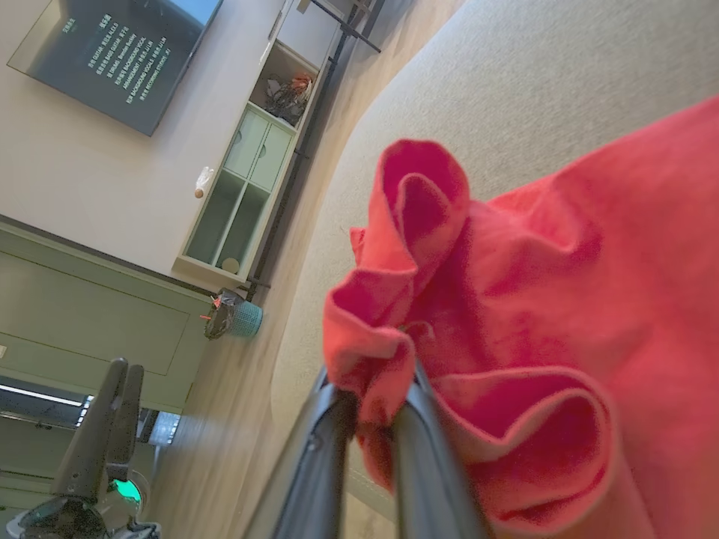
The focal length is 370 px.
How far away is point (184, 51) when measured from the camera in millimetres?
2350

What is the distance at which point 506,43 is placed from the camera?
246 millimetres

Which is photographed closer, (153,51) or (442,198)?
(442,198)

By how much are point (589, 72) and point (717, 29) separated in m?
0.049

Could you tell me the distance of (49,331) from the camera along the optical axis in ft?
7.713

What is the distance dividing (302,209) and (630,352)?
7.116ft

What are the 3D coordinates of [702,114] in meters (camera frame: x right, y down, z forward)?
(0.104, -0.047, 0.110)

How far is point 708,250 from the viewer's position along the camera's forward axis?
102 millimetres

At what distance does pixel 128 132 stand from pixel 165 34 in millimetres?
657

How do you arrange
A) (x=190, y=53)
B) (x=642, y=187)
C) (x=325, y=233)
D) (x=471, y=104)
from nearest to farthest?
(x=642, y=187), (x=471, y=104), (x=325, y=233), (x=190, y=53)

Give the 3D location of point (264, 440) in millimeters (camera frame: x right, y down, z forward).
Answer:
(-360, 650, 1361)

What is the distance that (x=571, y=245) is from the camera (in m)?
0.121

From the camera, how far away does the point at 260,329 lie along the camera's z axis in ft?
6.458

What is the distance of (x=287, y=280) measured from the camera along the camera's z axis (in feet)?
6.198

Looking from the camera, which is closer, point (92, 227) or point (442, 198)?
point (442, 198)

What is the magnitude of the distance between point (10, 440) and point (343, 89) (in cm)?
338.6

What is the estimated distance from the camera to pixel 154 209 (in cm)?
221.0

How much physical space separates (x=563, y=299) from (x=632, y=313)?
0.019 m

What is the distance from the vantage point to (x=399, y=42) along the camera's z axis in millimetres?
1823

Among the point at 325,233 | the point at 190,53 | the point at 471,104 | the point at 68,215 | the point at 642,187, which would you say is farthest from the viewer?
the point at 190,53

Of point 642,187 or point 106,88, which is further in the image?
point 106,88

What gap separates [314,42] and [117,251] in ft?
5.981

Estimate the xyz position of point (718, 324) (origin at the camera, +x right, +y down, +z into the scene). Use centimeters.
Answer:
(10.1, 1.5, 9.8)
